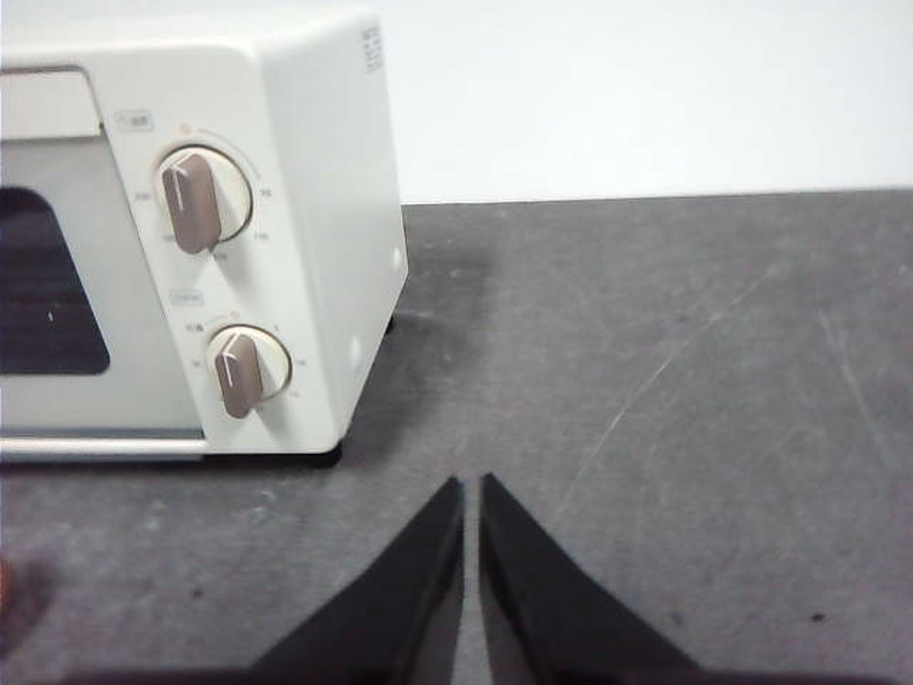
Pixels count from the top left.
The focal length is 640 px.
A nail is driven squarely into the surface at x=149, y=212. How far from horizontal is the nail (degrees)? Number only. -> 0
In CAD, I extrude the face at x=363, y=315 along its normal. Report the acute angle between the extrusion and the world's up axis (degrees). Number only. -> 89
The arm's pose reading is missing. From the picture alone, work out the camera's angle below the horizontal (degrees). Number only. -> 30
